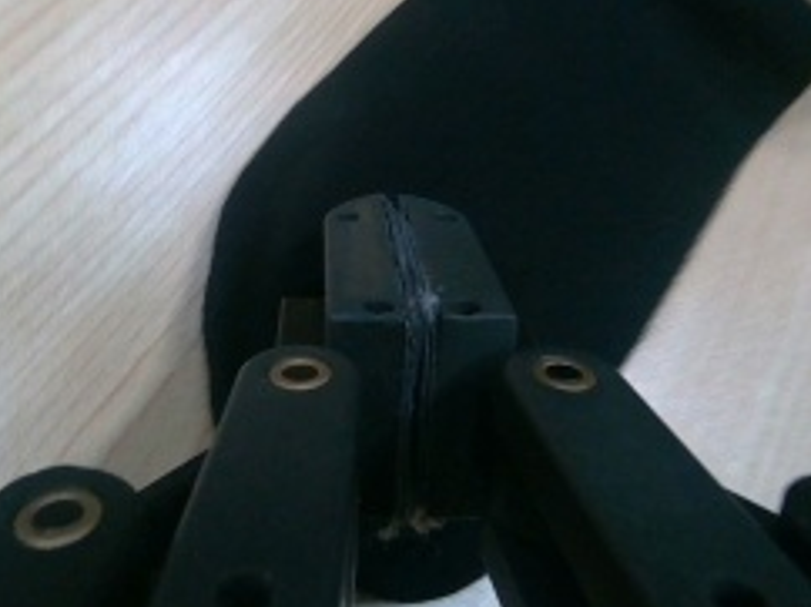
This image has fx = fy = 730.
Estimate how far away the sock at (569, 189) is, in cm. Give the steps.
Real span ≈ 7.8 cm
Edges: (384, 25), (673, 280)
Span in the image = sqrt((673 - 384)^2 + (280 - 25)^2) = 385 px
Depth = focal length * real span / span in the image = 730 * 7.8 / 385 = 14.8 cm
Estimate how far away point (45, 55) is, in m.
0.138
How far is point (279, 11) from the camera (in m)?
0.153
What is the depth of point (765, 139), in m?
0.161
